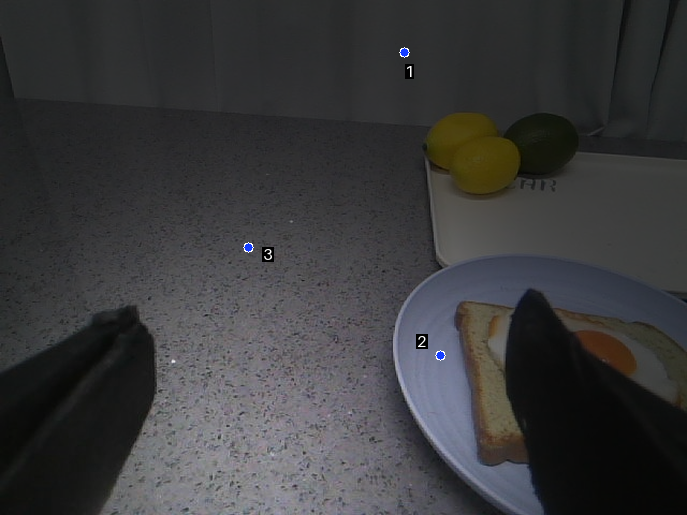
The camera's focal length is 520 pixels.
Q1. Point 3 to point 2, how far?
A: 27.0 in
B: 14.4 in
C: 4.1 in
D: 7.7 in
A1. D: 7.7 in

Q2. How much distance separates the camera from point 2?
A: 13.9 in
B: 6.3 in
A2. A: 13.9 in

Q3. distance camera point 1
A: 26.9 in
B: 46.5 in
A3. A: 26.9 in

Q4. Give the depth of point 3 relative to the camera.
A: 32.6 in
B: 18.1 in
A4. B: 18.1 in

